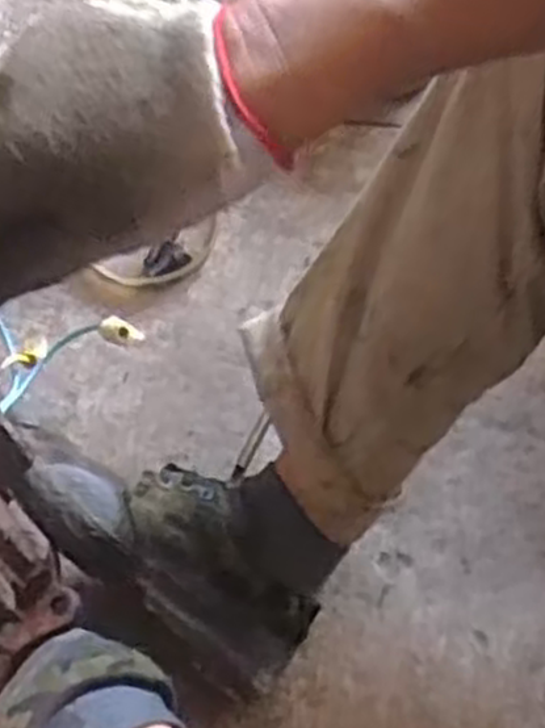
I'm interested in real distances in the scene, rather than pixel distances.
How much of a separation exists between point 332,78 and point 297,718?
1.584ft

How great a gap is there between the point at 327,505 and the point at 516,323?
0.162 metres

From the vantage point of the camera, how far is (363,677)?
0.692m

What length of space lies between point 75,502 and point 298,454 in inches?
5.54

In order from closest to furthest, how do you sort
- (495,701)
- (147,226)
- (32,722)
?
(147,226) → (32,722) → (495,701)

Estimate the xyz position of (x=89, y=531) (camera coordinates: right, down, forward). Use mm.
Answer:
(-111, 101, 620)

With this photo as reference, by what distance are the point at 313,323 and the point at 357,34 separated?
315mm

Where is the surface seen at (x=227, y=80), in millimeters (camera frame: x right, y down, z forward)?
(-15, -95, 327)

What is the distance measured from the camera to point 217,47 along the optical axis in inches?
13.01

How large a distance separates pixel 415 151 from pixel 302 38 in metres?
0.247

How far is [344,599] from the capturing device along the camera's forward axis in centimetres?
70.7

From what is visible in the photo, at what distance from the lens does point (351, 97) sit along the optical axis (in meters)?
0.348

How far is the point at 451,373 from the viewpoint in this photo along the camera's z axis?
57.8 cm

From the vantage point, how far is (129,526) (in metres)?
0.631

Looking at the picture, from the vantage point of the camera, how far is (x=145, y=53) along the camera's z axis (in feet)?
1.091

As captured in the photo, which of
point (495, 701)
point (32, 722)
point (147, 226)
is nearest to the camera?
point (147, 226)

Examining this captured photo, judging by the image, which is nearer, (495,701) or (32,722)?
(32,722)

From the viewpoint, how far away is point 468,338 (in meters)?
0.566

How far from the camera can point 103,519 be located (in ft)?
2.053

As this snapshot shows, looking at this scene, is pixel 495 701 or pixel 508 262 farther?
pixel 495 701

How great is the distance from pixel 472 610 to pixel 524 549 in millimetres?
59

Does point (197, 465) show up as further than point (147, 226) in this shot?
Yes

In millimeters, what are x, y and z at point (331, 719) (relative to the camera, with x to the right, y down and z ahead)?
(40, 237, 685)
